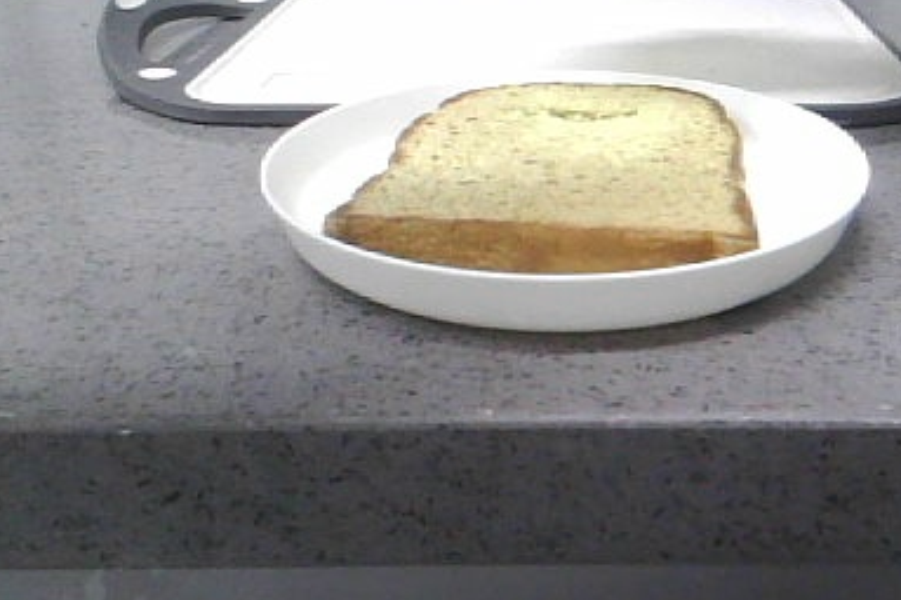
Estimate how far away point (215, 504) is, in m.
0.267
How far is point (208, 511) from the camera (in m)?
0.267
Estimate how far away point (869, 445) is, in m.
0.260
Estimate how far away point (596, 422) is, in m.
0.261
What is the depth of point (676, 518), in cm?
26.8
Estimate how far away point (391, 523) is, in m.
0.268
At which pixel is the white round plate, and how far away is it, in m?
(810, 184), 0.377 m
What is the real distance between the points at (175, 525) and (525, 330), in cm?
9.4
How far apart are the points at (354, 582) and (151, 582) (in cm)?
5.2
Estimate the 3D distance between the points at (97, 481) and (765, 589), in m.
0.167
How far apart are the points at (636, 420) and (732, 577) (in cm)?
6.7
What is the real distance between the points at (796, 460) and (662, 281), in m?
0.052
